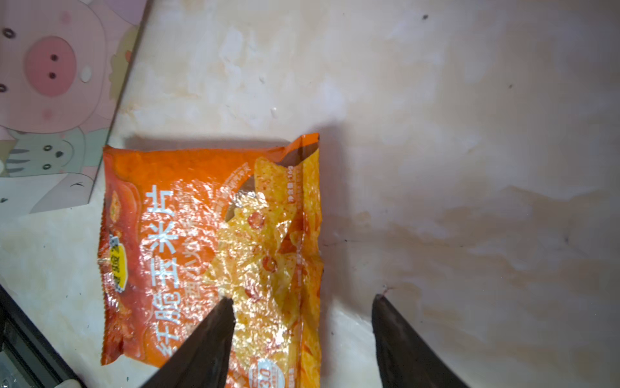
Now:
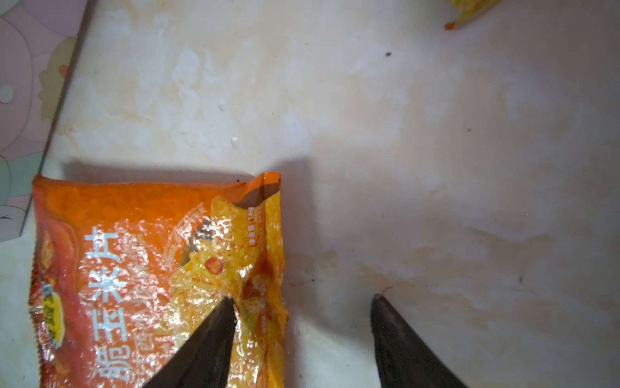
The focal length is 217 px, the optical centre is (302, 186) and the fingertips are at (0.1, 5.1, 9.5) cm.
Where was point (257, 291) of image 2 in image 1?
[294, 247]
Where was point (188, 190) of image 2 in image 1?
[233, 152]
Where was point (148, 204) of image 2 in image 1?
[199, 165]
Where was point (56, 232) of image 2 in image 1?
[123, 191]
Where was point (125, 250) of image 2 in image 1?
[179, 206]
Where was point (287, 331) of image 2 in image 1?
[320, 290]
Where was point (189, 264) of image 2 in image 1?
[233, 219]
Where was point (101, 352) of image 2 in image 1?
[157, 296]
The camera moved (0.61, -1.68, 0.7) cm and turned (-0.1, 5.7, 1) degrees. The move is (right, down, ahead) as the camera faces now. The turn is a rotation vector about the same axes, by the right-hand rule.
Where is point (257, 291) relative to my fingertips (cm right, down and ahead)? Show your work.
Same point in image 1: (294, 247)
Lens distortion: small
Corrected for the turn = (294, 247) rotated by (0.1, -5.7, -1) degrees = (273, 247)
Disparity in y = 247 - 291 = -44 px
Pixels from centre = 247 - 186 = 61 px
Depth = (focal length * move down - pixels from centre * move ahead) / disparity = (217 * (-1.68) - 61 * 0.7) / (-44) = (-364.56 - 42.7) / (-44) = -407.26 / (-44) = 9.3 cm
Right of the camera: about -1.9 cm
Down from the camera: about 4.2 cm
Offset = (right, down, depth) - fingertips = (-1.9, 4.2, 9.3) - (0.1, 5.1, 9.5) = (-2.0, -0.9, -0.2) cm
If I closed now, would that point be between the fingertips? yes
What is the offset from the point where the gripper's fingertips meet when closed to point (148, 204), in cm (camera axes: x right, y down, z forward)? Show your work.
Same point in image 1: (199, 165)
Lens distortion: small
Corrected for the turn = (199, 165) rotated by (0.1, -5.7, -1) degrees = (171, 166)
Disparity in y = 166 - 204 = -38 px
Pixels from centre = 166 - 186 = -20 px
Depth = (focal length * move down - pixels from centre * move ahead) / disparity = (217 * (-1.68) - (-20) * 0.7) / (-38) = (-364.56 - (-14)) / (-38) = -350.56 / (-38) = 9.2 cm
Right of the camera = (x - centre x) * depth / focal length = (148 - 302) * 9.2 / 217 = -6.5 cm
Down from the camera = (y - centre y) * depth / focal length = (204 - 186) * 9.2 / 217 = 0.8 cm
Offset = (right, down, depth) - fingertips = (-6.5, 0.8, 9.2) - (0.1, 5.1, 9.5) = (-6.6, -4.3, -0.3) cm
If I closed now, would that point be between the fingertips? no
